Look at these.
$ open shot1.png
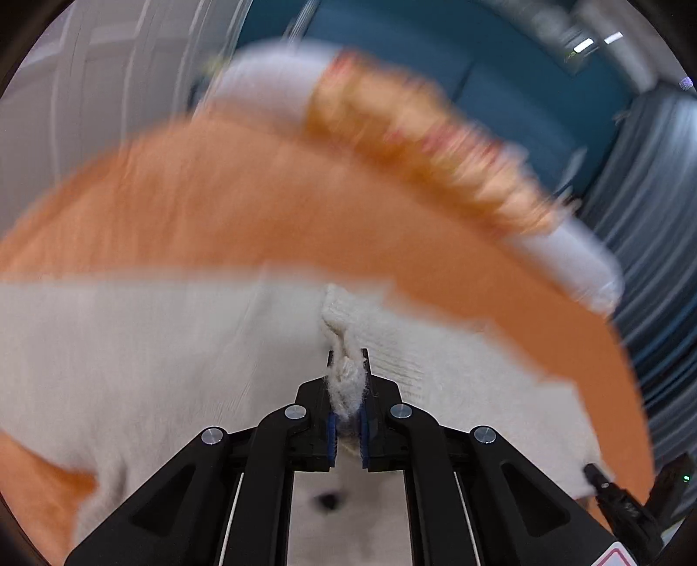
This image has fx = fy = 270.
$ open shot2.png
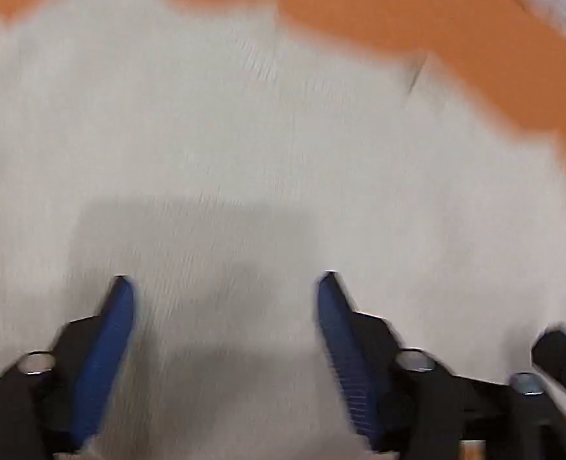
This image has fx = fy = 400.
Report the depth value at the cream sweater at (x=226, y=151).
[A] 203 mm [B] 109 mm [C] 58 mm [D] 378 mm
A
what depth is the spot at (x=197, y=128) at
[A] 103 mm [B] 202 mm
B
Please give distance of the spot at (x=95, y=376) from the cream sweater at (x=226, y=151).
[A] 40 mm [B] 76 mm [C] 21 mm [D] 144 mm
D
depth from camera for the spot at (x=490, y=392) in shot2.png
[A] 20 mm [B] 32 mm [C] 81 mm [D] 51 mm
C
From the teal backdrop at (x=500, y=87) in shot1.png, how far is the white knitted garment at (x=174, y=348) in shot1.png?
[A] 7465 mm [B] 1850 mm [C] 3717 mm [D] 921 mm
B
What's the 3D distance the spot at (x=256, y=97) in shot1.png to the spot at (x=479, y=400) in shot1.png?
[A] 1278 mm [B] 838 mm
B
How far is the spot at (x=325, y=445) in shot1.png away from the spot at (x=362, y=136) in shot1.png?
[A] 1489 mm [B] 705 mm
B
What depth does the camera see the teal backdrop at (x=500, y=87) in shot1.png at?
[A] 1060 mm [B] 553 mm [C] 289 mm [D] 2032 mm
A
